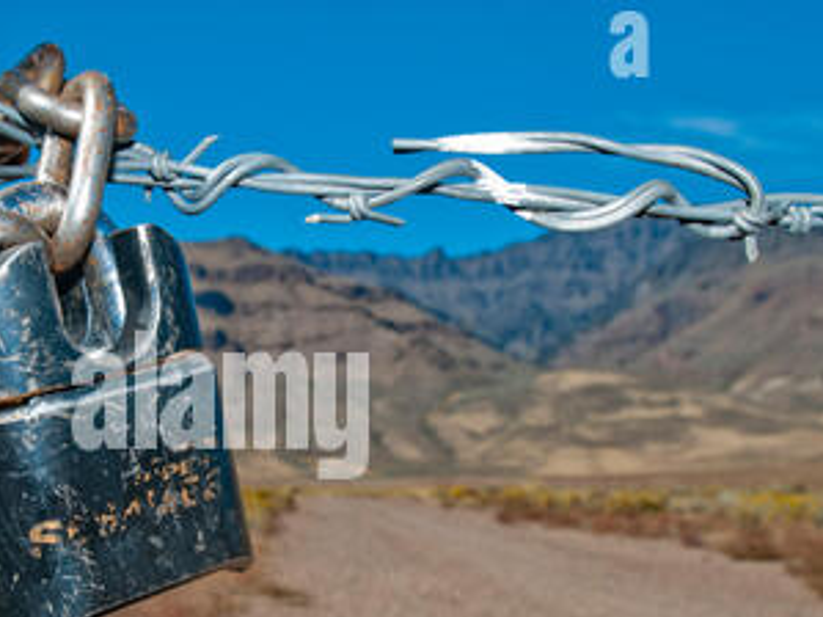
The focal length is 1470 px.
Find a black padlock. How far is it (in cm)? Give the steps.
Position in the image: (34, 453)
Endpoints: (17, 199), (94, 612)
Span in the image = sqrt((94 - 17)^2 + (612 - 199)^2) = 420 px
Physical span: about 10.0 cm
Depth = focal length * physical span / span in the image = 1470 * 10.0 / 420 = 35.0 cm
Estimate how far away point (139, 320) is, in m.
0.351
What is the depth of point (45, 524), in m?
0.351
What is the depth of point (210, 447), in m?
0.351
